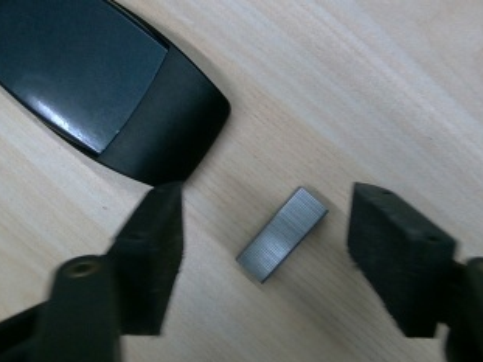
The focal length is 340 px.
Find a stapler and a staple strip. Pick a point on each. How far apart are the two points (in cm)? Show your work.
Stapler: at (87, 86), depth ≈ 11.5 cm
Staple strip: at (281, 233), depth ≈ 12.1 cm
Gap in the image plane ≈ 8.4 cm
Depth gap = 12.1 - 11.5 = 0.6 cm
Distance = √(gap in the image plane² + depth gap²) = √(8.4² + 0.6²) = 8.4 cm
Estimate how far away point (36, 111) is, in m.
0.12
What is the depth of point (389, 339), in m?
0.12
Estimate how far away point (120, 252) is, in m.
0.07
